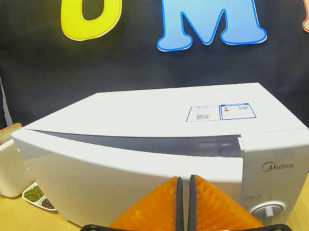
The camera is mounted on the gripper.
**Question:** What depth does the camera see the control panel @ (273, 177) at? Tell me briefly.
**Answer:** I'd estimate 15.6 centimetres.

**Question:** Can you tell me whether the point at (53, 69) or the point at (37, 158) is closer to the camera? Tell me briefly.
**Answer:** The point at (37, 158) is closer to the camera.

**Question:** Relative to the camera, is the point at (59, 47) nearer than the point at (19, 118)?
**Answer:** Yes

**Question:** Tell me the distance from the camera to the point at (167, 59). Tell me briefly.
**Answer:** Looks like 60.8 centimetres.

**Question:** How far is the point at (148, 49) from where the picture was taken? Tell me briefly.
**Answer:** About 61.6 centimetres.

